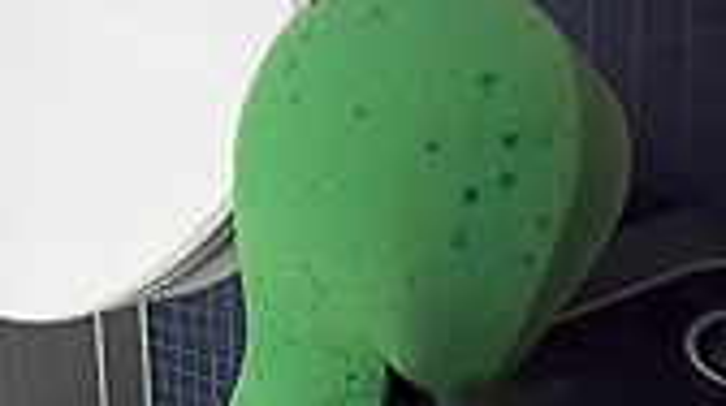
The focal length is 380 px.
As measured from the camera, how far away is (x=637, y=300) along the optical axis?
0.290m
